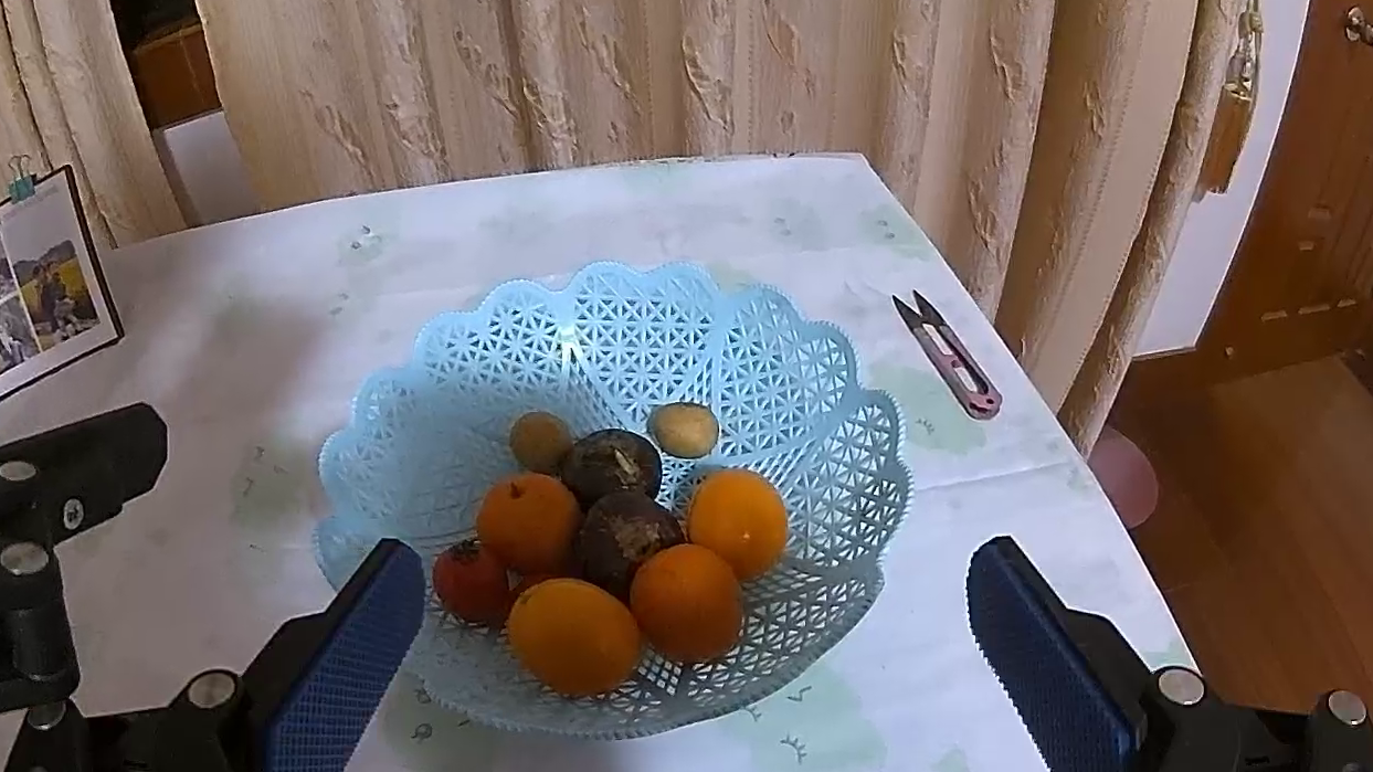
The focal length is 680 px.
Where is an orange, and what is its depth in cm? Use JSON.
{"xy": [687, 606], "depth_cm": 20.0}
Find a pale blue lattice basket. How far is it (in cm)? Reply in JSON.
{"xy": [608, 347], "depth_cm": 31.7}
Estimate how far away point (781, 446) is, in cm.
28.0
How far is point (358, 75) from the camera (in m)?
0.602
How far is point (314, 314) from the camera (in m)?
0.390
